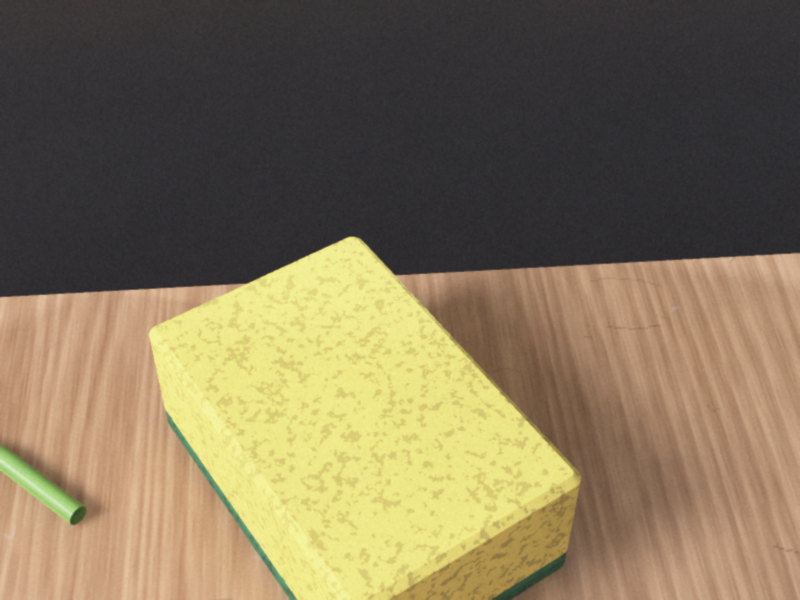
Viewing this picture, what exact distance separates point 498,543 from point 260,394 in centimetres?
7.1

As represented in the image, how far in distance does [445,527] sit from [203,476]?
87 mm

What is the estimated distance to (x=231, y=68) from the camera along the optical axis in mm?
443

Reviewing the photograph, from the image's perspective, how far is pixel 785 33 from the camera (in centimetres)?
45.2

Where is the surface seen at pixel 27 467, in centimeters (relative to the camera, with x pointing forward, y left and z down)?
(34.2, 10.2, 4.6)

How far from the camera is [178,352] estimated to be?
0.325m

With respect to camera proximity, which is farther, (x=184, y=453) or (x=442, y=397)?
(x=184, y=453)

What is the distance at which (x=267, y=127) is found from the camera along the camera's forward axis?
46.4 cm

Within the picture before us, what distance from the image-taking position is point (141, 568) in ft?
1.074

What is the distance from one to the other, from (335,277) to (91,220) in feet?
0.594

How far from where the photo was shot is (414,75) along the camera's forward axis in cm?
45.2

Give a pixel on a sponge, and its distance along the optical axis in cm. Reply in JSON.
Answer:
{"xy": [362, 439], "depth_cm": 30.6}

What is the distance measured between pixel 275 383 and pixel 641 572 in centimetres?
10.8

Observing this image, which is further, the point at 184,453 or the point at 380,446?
the point at 184,453

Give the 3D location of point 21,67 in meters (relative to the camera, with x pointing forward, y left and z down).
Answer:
(0.435, 0.132, -0.081)

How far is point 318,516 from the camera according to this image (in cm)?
29.1

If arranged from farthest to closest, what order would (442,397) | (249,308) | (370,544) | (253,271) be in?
(253,271) > (249,308) > (442,397) > (370,544)

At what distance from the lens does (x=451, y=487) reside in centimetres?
29.7
